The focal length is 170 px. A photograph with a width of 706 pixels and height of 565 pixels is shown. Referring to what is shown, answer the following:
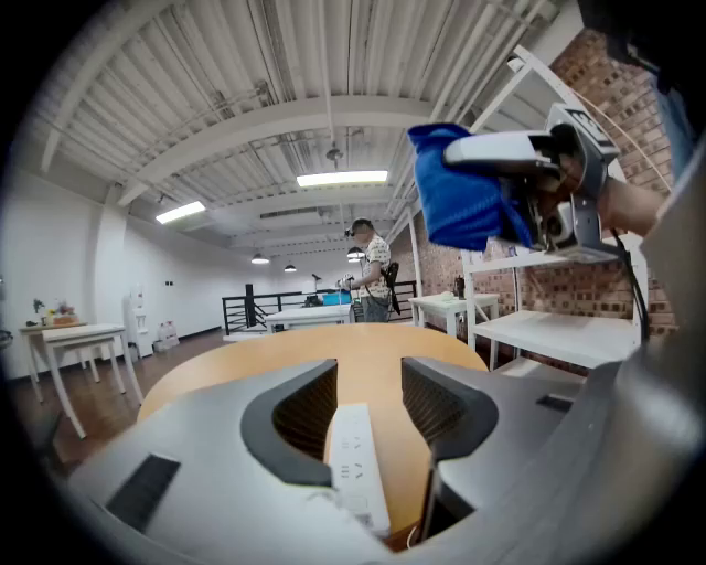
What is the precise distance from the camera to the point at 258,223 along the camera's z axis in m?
3.473

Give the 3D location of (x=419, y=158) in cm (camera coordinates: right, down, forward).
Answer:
(5.5, -11.4, 13.1)

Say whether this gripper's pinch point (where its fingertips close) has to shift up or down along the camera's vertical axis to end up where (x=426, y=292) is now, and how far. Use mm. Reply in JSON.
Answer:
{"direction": "down", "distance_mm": 196}

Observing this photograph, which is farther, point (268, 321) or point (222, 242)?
point (222, 242)

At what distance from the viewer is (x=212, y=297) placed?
3183mm

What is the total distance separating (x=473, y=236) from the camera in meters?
0.127

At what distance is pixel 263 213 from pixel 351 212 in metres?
1.876

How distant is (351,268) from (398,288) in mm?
1685

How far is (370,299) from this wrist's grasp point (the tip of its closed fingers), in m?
1.395

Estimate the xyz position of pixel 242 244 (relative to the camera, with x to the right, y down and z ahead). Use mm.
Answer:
(-3182, -967, 3874)

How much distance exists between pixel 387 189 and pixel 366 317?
2577mm

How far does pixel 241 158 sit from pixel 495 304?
3.576 metres

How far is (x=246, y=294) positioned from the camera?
11.010ft

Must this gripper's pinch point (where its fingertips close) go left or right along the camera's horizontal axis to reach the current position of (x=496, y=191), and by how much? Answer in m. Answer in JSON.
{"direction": "right", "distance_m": 0.098}

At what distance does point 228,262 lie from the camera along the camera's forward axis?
12.448 ft

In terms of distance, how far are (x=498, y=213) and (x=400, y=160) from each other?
2.914m

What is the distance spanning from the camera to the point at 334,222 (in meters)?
4.049

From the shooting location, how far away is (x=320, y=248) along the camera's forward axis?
450.5 centimetres

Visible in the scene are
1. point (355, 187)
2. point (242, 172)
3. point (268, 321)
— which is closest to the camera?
point (268, 321)

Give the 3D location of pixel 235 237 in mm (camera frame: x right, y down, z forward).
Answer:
(-3407, -1161, 3843)

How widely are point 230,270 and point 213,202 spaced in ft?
6.331

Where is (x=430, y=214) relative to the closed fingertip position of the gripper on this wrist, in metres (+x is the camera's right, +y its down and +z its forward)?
(0.052, -0.110, 0.021)

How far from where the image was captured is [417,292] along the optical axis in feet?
10.860

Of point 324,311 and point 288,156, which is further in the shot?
point 288,156

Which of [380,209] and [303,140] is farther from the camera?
[380,209]

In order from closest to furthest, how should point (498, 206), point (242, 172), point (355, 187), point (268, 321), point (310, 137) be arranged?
point (498, 206)
point (268, 321)
point (310, 137)
point (242, 172)
point (355, 187)

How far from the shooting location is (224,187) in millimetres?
2206
